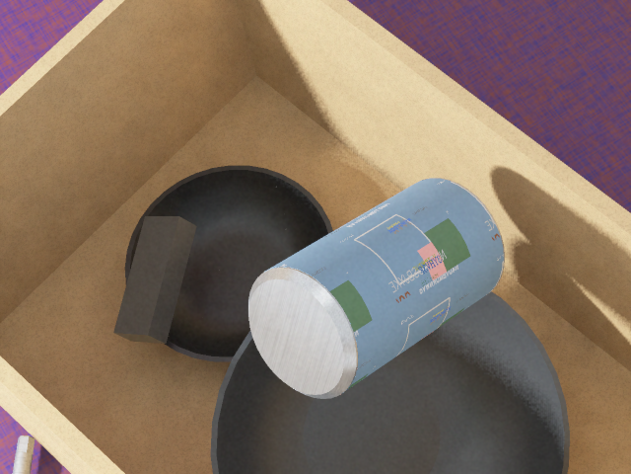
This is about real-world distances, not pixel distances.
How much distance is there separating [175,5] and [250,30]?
0.076 meters

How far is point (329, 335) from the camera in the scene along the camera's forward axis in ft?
2.567

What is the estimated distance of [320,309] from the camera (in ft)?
2.558

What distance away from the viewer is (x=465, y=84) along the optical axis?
1.063 meters

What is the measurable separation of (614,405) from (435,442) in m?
0.102

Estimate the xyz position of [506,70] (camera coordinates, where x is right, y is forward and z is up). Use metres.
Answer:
(0.116, 1.064, 0.101)

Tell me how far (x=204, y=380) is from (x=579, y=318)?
215mm

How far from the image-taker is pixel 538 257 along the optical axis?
3.098 ft

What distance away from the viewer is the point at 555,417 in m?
0.920

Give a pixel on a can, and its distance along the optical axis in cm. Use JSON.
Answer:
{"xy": [375, 286], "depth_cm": 79.3}

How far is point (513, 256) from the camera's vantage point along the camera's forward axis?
97.4 centimetres

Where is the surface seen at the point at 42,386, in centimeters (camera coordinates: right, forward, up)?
(-15.7, 100.8, -8.6)

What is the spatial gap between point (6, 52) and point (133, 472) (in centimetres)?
29.5

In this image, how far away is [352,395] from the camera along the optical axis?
947 millimetres

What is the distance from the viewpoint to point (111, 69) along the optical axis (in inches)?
37.21

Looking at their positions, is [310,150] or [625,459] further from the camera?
[310,150]

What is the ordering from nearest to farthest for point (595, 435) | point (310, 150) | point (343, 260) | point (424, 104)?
point (343, 260)
point (424, 104)
point (595, 435)
point (310, 150)

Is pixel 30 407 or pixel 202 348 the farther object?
pixel 202 348
